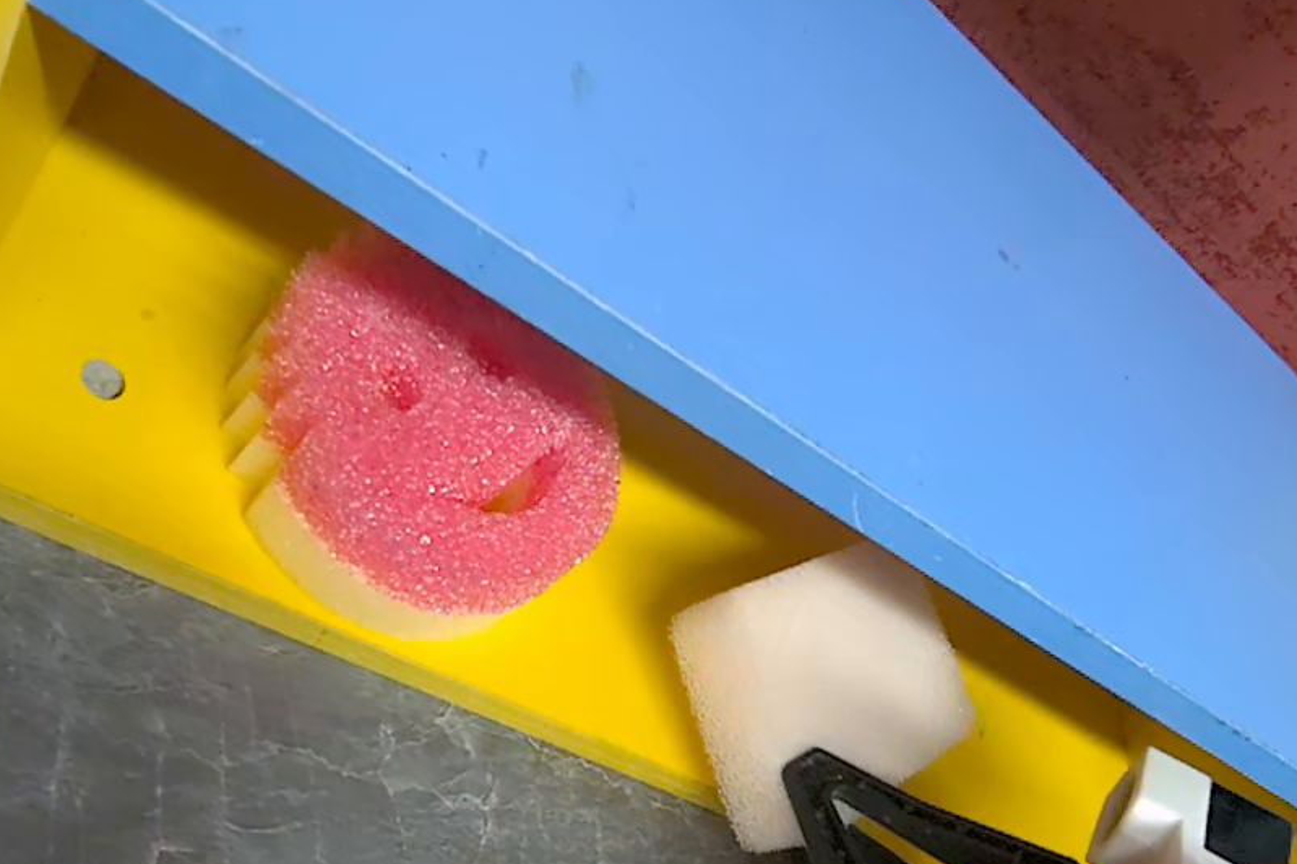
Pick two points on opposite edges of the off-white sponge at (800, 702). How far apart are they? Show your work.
Real size ≈ 8.5 cm
Edges: (705, 740), (951, 645)
Size in the image = sqrt((951 - 705)^2 + (740 - 645)^2) = 264 px
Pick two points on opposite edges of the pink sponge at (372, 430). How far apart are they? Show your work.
Real size ≈ 9.4 cm
Edges: (251, 350), (575, 564)
Size in the image = sqrt((575 - 251)^2 + (564 - 350)^2) = 388 px
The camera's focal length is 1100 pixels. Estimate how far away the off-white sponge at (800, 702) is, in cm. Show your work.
Distance = focal length * real size / size in the image = 1100 * 8.5 / 264 = 35.4 cm
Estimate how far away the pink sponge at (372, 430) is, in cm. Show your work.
Distance = focal length * real size / size in the image = 1100 * 9.4 / 388 = 26.6 cm
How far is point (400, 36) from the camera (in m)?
0.180
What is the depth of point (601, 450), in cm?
31.3
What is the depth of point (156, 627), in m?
0.266
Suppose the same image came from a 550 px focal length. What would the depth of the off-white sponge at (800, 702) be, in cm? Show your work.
Distance = focal length * real size / size in the image = 550 * 8.5 / 264 = 17.7 cm
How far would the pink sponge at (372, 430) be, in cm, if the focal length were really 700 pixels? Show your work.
Distance = focal length * real size / size in the image = 700 * 9.4 / 388 = 17.0 cm
